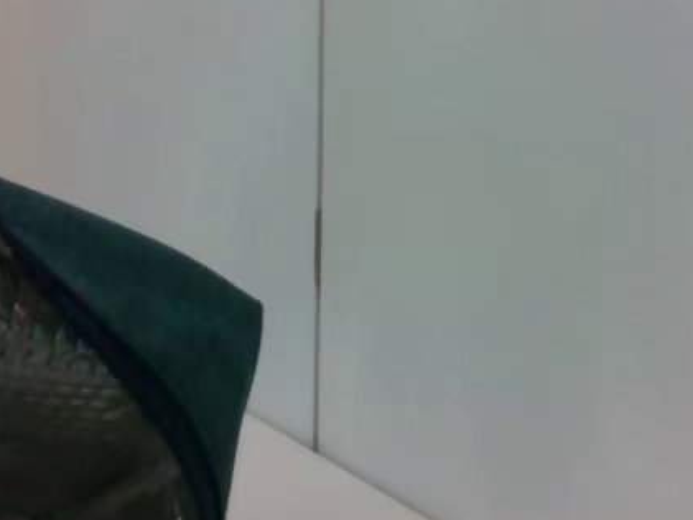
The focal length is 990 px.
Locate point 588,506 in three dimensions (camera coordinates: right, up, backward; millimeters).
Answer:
(105, -106, -431)

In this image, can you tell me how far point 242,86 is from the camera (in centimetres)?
59.9

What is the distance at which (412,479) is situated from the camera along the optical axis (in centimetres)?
53.6

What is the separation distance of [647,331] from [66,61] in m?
0.565

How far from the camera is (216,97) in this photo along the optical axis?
62.7 cm

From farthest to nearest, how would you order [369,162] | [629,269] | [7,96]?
1. [7,96]
2. [369,162]
3. [629,269]

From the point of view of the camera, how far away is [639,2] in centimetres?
35.6

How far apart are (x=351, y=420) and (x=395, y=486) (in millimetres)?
47

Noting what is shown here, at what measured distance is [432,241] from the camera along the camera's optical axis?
0.482 m

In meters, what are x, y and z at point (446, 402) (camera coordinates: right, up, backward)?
(0.050, -0.071, -0.499)

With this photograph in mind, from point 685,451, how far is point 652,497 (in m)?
0.029

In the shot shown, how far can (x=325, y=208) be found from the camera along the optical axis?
21.82 inches

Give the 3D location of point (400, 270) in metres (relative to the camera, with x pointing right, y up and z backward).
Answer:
(0.028, -0.006, -0.508)

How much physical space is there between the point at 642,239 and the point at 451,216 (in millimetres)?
110

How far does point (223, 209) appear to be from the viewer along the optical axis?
2.128ft

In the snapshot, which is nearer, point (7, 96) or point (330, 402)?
point (330, 402)

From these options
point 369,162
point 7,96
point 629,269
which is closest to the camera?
point 629,269

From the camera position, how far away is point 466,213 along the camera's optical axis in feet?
1.500

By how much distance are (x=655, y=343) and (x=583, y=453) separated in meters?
0.070

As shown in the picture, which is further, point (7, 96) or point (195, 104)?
point (7, 96)

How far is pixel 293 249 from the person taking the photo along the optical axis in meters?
0.590

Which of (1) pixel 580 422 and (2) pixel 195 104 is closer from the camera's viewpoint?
(1) pixel 580 422

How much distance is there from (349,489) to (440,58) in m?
0.258
